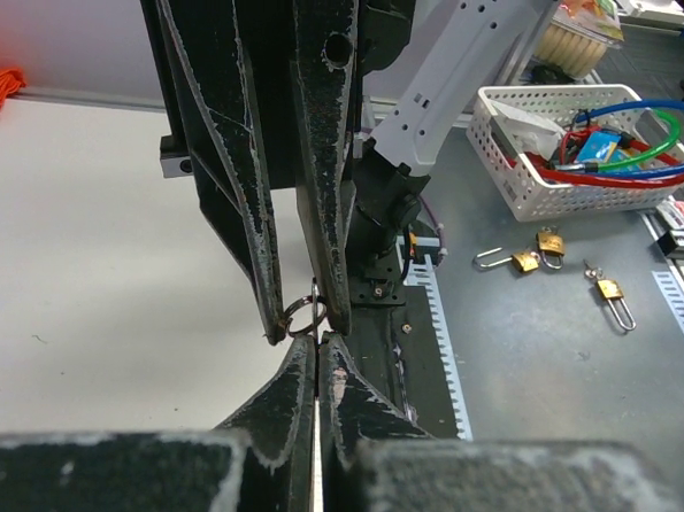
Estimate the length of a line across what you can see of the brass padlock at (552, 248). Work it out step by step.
True size ~ 6.2 cm
Opposite edges: (545, 227), (559, 269)
Size in pixels = sqrt((559 - 545)**2 + (269 - 227)**2) = 44 px
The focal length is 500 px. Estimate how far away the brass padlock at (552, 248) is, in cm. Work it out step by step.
Depth = focal length * true size / size in pixels = 500 * 6.2 / 44 = 70.5 cm
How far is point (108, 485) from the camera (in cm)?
3.1
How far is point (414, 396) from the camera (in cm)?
53.1
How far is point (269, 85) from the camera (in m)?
0.165
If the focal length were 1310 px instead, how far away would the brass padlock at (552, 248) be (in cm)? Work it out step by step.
Depth = focal length * true size / size in pixels = 1310 * 6.2 / 44 = 184.6 cm
